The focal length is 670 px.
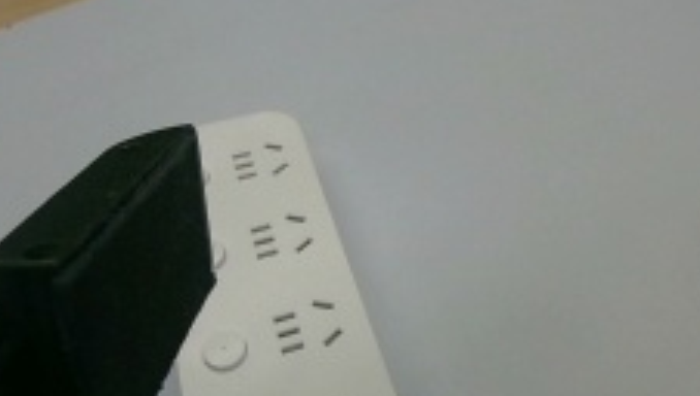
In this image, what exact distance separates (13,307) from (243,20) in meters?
0.373

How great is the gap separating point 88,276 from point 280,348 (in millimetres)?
171

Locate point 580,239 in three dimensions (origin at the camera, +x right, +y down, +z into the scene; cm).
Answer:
(10.5, 1.9, 29.6)

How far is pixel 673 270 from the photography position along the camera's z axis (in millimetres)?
282

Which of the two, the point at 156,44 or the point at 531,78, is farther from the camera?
the point at 156,44

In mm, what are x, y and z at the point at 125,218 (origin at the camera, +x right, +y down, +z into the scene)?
(-27, 2, 83)

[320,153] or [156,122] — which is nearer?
[320,153]

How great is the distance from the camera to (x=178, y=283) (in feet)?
0.316

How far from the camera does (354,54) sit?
39.7 cm

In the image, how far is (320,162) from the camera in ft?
1.120

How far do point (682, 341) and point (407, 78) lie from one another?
20.0cm

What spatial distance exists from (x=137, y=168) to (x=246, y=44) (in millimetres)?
329

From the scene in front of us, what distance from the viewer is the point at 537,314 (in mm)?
274

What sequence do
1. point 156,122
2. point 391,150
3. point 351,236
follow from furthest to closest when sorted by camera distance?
1. point 156,122
2. point 391,150
3. point 351,236

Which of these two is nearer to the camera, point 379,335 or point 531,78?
point 379,335

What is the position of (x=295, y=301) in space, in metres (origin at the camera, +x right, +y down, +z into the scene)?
(-0.019, 0.038, 0.251)

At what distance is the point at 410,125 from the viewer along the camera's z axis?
35.3cm

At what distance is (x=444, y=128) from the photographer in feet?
1.148

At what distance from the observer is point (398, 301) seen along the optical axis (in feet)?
0.933

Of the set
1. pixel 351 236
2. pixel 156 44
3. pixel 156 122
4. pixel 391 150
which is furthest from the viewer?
pixel 156 44

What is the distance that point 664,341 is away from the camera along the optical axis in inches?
10.24

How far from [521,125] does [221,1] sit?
0.215 m

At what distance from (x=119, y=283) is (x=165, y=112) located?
30.6 cm
